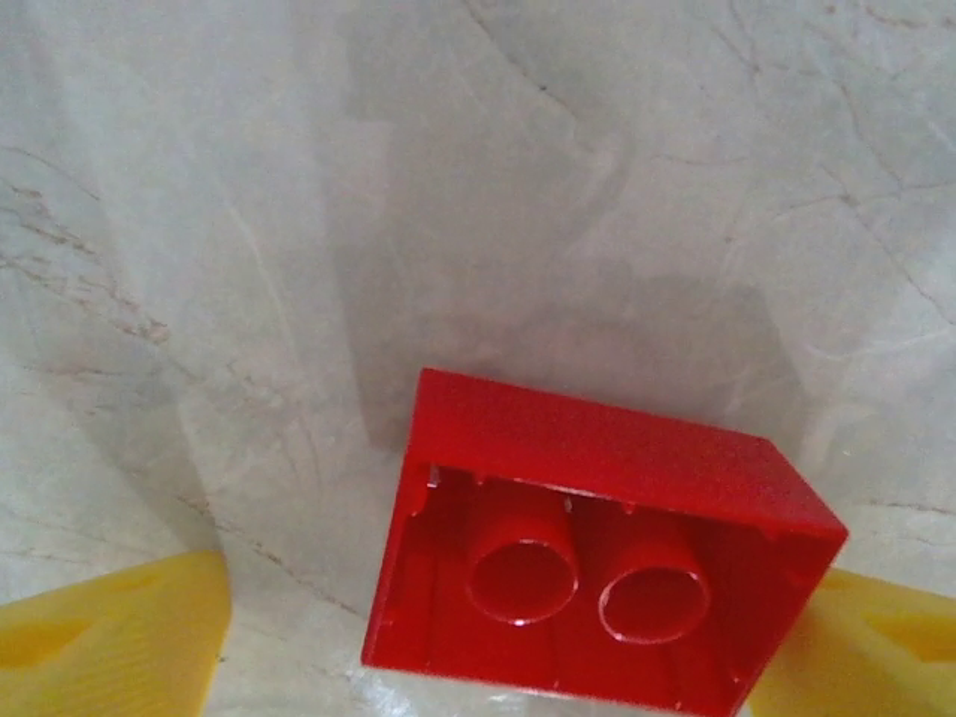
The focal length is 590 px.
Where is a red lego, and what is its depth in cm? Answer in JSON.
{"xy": [532, 566], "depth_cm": 6.9}
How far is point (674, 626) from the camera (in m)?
0.069
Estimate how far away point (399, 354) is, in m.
0.079
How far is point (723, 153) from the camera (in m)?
0.068
